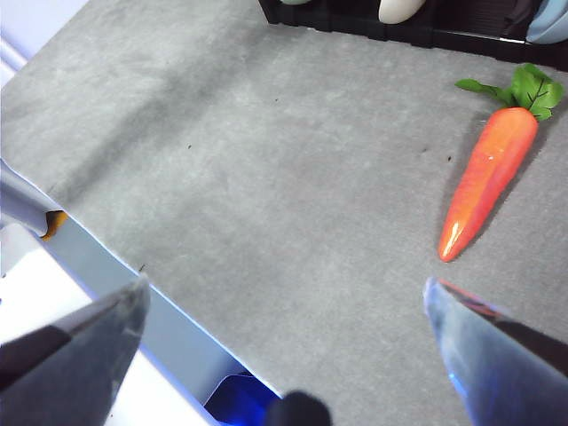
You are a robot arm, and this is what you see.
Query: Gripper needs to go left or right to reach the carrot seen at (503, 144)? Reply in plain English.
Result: I'm going with right.
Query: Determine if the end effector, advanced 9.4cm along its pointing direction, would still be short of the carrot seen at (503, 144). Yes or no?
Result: Yes.
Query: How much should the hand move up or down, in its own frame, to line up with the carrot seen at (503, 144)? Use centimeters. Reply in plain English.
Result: Looks like 0.7cm up.
